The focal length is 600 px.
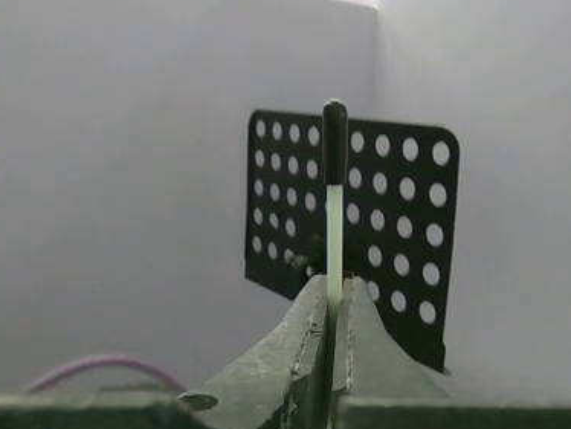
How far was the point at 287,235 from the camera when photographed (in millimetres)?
834

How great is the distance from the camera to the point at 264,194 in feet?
2.88

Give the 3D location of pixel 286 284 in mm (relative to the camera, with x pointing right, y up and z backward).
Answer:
(3, -98, -846)

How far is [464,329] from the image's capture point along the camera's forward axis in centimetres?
83.1

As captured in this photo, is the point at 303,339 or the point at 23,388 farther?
the point at 23,388

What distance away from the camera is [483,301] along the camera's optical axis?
0.80m

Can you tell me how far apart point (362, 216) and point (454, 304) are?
0.24 meters

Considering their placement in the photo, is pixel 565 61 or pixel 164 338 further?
pixel 164 338

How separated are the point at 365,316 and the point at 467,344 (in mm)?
777

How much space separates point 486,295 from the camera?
793 millimetres

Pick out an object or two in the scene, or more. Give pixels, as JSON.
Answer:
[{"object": "pole", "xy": [335, 205]}]

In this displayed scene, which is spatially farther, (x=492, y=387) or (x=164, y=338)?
(x=164, y=338)

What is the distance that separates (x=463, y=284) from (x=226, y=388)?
796mm

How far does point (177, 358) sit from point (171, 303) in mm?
95

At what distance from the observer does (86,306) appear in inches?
33.67

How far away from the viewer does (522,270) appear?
73.8cm

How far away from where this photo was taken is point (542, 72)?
2.283 feet

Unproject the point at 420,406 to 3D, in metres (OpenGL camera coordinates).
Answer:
(0.008, -0.011, -0.033)
